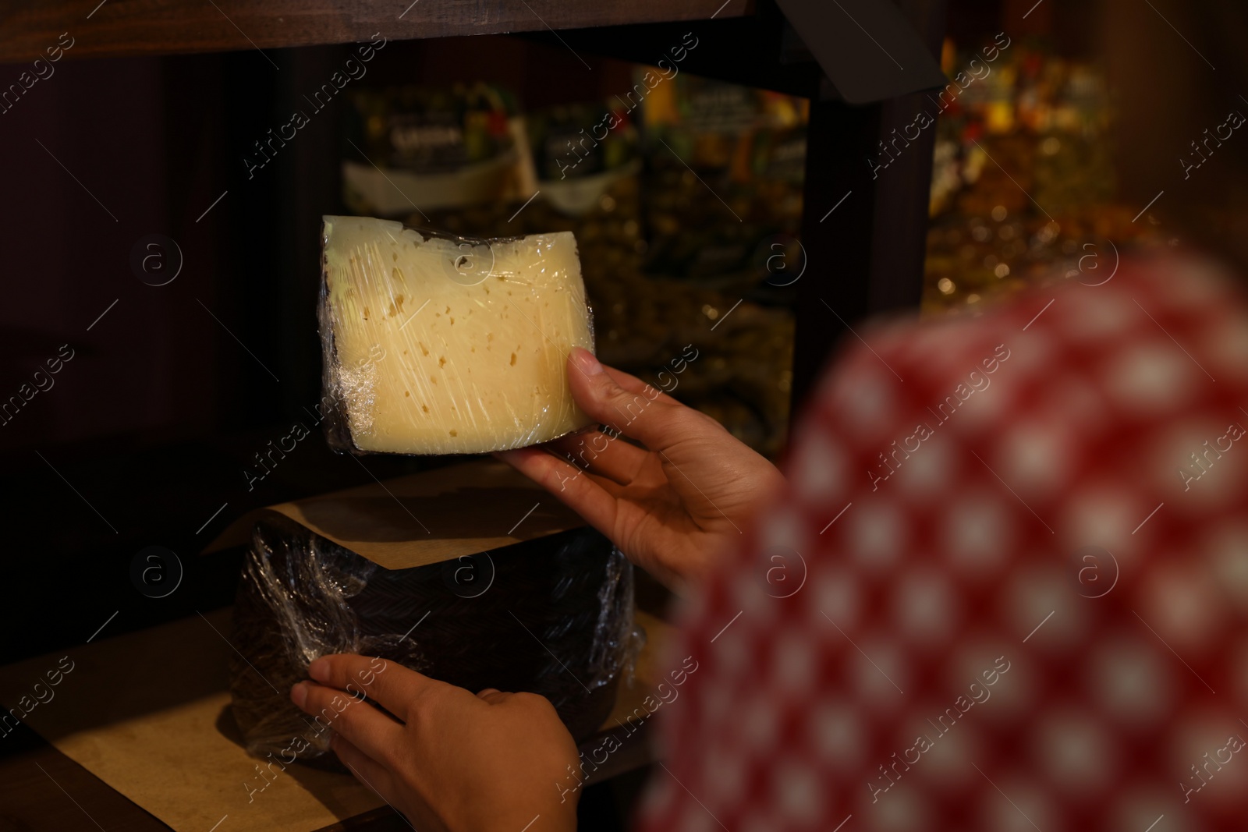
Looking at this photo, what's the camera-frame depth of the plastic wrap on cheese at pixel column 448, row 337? Roughly 81.7 centimeters
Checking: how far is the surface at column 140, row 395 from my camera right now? Roughly 121.9 centimeters
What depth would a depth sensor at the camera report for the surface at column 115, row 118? Roughly 118.1 centimeters
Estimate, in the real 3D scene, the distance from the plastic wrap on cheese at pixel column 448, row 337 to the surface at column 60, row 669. Roughly 28.8 centimeters
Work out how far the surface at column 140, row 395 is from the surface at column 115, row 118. Roughly 18.9 centimeters
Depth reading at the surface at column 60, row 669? Roughly 91.7 centimeters
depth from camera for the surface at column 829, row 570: Roughly 49.1 centimeters
